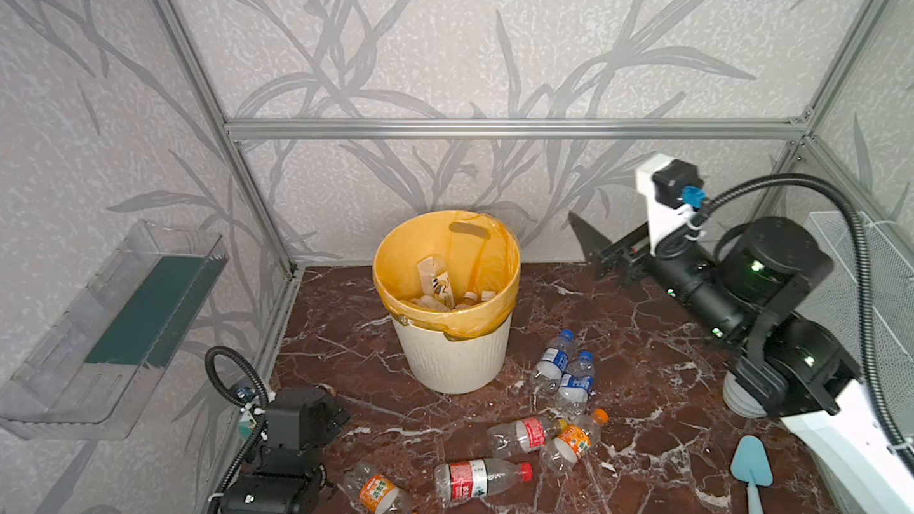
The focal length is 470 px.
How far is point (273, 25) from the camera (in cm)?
82.6
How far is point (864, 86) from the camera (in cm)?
84.2
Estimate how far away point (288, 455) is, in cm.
53.0
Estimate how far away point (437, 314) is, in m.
0.753
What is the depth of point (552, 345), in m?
1.017
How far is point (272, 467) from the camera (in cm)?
53.3
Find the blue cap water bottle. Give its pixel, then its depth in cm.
(554, 363), 97.4 cm
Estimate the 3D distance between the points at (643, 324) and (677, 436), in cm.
28.4
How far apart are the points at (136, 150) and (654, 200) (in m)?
0.805
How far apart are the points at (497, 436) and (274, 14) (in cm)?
84.3
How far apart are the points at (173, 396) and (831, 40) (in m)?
1.355
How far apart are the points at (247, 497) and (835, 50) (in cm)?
117.4
